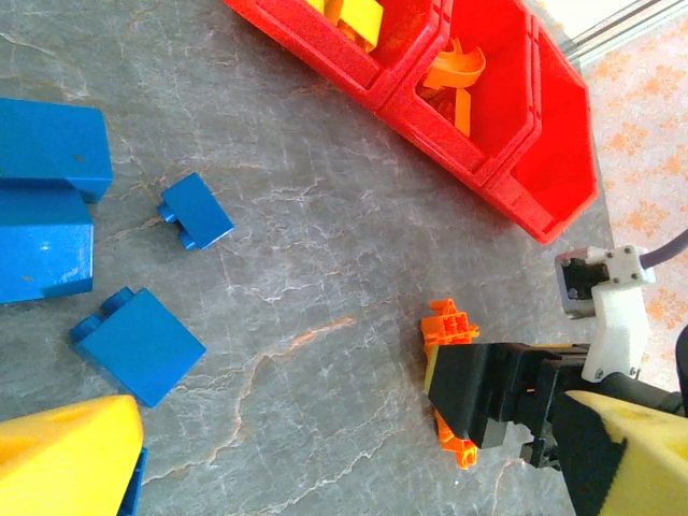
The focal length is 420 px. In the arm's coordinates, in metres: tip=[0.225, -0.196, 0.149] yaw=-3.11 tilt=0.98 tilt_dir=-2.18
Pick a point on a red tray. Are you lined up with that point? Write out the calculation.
Red tray: at (371, 75)
Where the gripper would land, going straight down: (172, 401)
Error right in the picture ~ 0.108 m
Error up in the picture ~ 0.205 m
Picture right, in the arm's axes = (cos(yaw), sin(yaw)) = (cos(-3.11), sin(-3.11)) = (-1.000, -0.032)
Picture up, in the arm's axes = (-sin(yaw), cos(yaw)) = (0.032, -1.000)
Move = error right * picture right + error up * picture up = 0.108 * (-1.000, -0.032) + 0.205 * (0.032, -1.000) = (-0.101, -0.208) m
Goal = tip + move = (0.225, -0.196) + (-0.101, -0.208) = (0.124, -0.404) m
Length of the move = sqrt((-0.101)**2 + (-0.208)**2) = 0.231 m
Lined up (within 0.02 m)? 0.231 >= 0.02, so no
